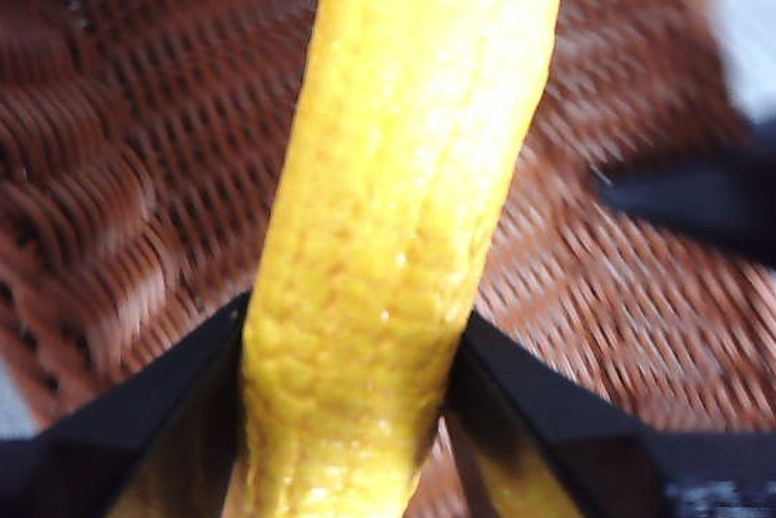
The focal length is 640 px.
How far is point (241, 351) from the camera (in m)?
0.118
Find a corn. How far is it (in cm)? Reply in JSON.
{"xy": [431, 46], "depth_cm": 10.1}
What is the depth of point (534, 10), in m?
0.104
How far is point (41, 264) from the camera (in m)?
0.177
